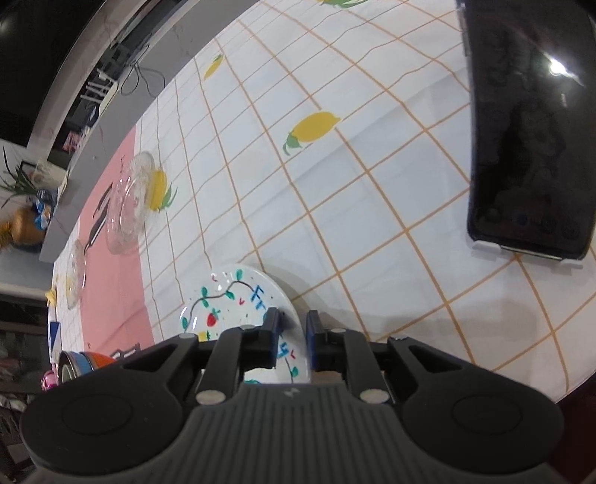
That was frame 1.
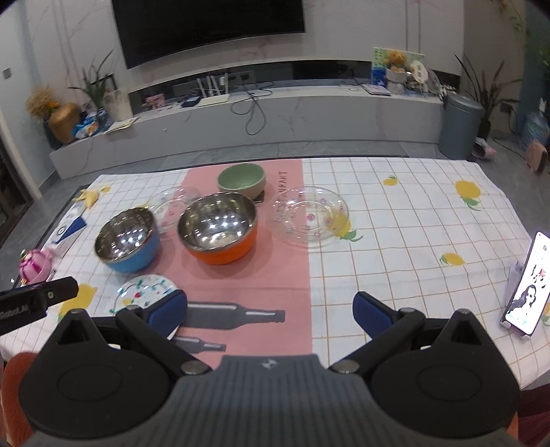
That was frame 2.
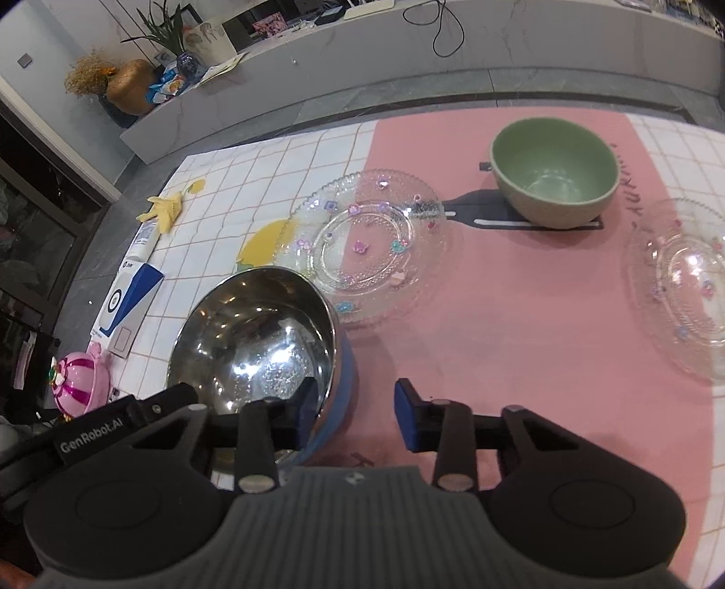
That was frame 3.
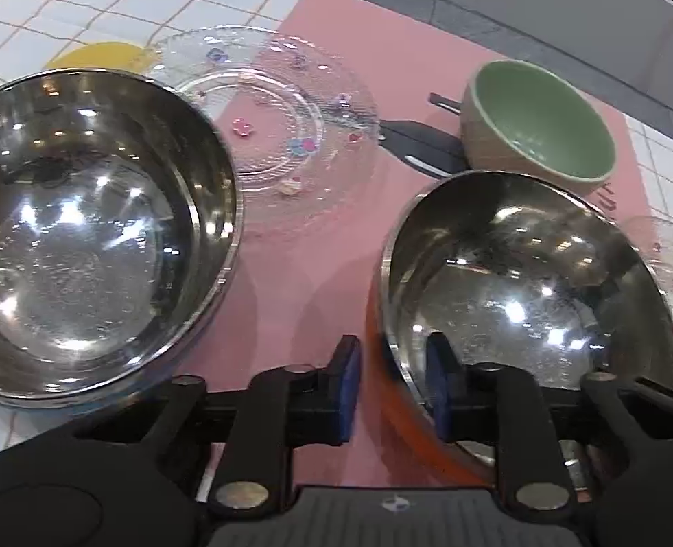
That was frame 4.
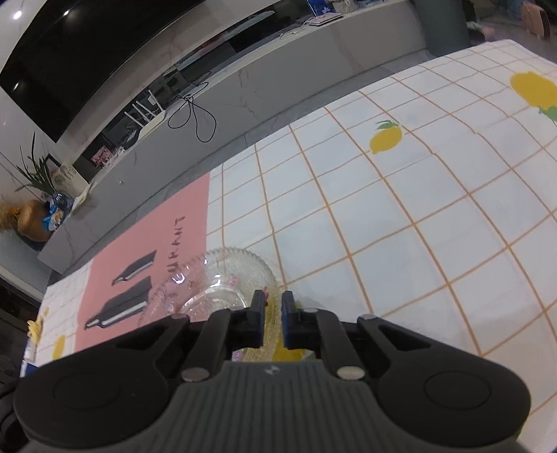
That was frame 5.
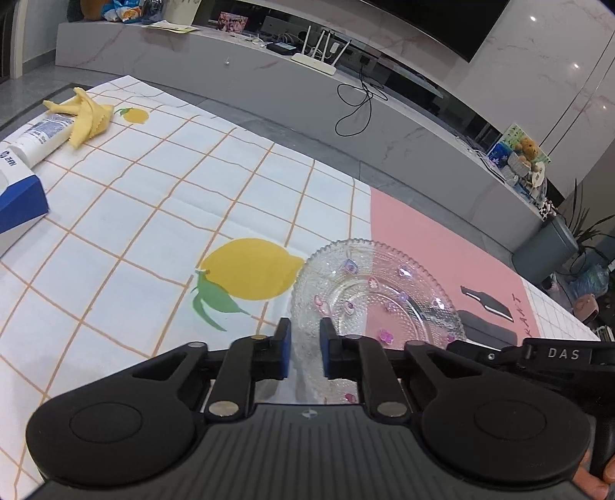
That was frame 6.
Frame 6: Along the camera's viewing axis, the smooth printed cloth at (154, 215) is 0.186 meters out.
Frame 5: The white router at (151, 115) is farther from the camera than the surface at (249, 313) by 1.176 meters.
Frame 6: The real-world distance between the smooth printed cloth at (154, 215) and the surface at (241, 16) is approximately 1.490 meters.
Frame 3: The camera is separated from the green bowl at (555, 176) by 0.228 meters.
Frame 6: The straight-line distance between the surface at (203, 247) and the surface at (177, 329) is 0.063 meters.
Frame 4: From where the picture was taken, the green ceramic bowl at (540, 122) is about 0.296 meters away.
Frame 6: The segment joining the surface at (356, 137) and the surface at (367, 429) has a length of 1.303 meters.
